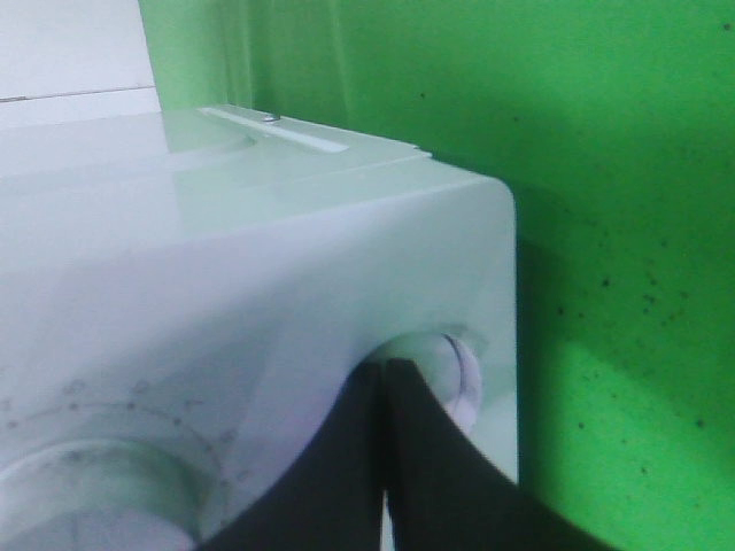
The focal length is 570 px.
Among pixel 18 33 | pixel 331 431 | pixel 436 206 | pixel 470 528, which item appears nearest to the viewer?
pixel 470 528

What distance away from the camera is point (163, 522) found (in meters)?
0.085

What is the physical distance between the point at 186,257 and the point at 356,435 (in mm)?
39

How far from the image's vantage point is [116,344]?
0.297 feet

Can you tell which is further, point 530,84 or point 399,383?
point 530,84

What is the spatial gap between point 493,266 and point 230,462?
0.064 m

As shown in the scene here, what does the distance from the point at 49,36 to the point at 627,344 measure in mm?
763

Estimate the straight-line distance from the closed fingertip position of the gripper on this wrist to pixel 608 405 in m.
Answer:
0.053

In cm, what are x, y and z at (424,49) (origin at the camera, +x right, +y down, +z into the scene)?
(1.6, -5.9, 16.7)

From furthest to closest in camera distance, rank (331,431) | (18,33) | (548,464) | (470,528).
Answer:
(18,33) > (548,464) > (331,431) > (470,528)

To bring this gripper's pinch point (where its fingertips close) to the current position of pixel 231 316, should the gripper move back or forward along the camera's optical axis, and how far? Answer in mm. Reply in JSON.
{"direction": "back", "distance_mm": 22}

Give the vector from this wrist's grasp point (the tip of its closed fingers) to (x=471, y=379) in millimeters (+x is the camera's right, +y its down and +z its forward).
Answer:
(21, -5, 0)

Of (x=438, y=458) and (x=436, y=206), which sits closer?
(x=438, y=458)

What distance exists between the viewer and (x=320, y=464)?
0.255ft

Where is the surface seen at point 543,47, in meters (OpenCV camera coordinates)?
(0.038, -0.045, 0.125)

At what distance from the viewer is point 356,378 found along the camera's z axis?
4.26 inches

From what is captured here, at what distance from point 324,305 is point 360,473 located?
0.113 feet

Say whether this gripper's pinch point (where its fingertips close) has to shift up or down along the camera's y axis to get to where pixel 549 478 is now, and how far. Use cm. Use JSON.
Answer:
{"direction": "down", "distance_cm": 2.7}

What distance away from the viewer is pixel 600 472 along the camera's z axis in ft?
0.436

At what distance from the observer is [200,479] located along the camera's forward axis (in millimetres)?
101

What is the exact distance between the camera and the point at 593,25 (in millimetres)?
113

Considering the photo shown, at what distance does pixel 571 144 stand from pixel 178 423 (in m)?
0.095

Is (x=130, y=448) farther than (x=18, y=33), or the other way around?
(x=18, y=33)

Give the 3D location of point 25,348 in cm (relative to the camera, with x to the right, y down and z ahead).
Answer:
(-5.0, 1.4, 8.6)

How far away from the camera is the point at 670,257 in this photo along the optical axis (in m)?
0.106

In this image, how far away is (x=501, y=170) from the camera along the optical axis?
14.6cm

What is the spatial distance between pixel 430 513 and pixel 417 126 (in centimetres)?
13.1
